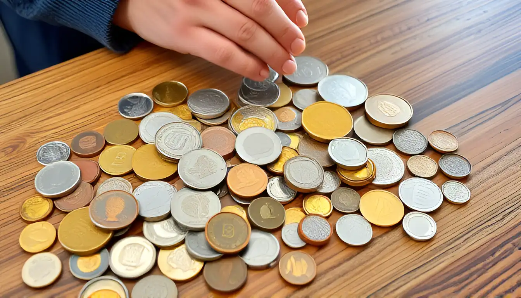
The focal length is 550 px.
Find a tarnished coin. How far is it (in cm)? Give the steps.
Pixel: (57, 179)
Edges: (34, 187), (80, 172)
Size in pixels = √((80 − 34)² + (187 − 172)²) = 48 px
Physical size ≈ 2.5 cm
Depth = focal length × physical size / size in pixels = 550 × 2.5 / 48 = 28.6 cm
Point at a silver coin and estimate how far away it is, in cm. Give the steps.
Pixel: (343, 90)
Edges: (318, 85), (366, 95)
Size in pixels = √((366 − 318)² + (95 − 85)²) = 49 px
Physical size ≈ 3.0 cm
Depth = focal length × physical size / size in pixels = 550 × 3.0 / 49 = 33.7 cm
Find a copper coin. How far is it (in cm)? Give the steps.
Pixel: (113, 210)
Edges: (88, 213), (138, 206)
Size in pixels = √((138 − 88)² + (213 − 206)²) = 50 px
Physical size ≈ 2.4 cm
Depth = focal length × physical size / size in pixels = 550 × 2.4 / 50 = 26.4 cm
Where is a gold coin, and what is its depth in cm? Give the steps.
Pixel: (326, 121)
Edges: (302, 118), (352, 123)
Size in pixels = √((352 − 302)² + (123 − 118)²) = 50 px
Physical size ≈ 2.9 cm
Depth = focal length × physical size / size in pixels = 550 × 2.9 / 50 = 31.9 cm
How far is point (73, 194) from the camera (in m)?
0.277
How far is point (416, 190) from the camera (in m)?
0.287
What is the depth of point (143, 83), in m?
0.326
